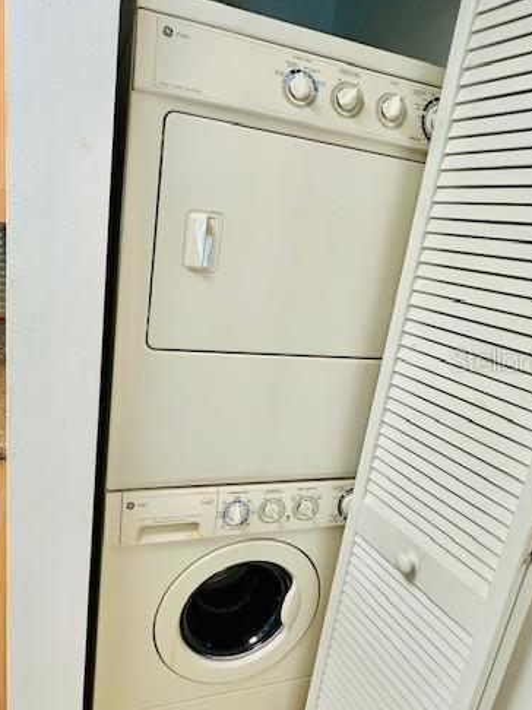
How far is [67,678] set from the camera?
1.06 metres

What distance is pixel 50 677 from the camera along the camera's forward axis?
1.04 m

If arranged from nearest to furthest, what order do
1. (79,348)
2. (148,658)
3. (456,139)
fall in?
(79,348) < (456,139) < (148,658)

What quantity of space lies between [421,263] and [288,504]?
0.67 metres

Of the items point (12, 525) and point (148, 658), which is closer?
point (12, 525)

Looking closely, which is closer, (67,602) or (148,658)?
(67,602)

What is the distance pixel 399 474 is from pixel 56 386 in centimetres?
76

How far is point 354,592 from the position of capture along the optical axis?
127 centimetres

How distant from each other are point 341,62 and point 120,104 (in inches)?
18.9

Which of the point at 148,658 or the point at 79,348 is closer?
the point at 79,348

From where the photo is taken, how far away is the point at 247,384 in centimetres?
116

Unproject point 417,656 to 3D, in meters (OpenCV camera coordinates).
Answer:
(0.33, 0.65, 1.10)

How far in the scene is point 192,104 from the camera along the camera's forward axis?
96 centimetres

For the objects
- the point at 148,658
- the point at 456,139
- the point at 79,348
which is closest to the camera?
the point at 79,348

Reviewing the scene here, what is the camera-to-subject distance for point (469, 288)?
39.4 inches

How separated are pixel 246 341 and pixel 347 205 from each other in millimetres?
382

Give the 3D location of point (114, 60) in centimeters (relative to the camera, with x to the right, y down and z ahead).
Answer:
(-24, -46, 77)

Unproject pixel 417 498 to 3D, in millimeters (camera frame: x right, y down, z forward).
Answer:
(325, 312, 1100)

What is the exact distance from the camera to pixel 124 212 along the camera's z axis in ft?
3.16

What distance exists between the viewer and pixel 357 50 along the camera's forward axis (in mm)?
1070

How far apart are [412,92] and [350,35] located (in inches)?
34.1

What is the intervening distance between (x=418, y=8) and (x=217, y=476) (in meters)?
1.48

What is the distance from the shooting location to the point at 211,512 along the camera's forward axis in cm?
120
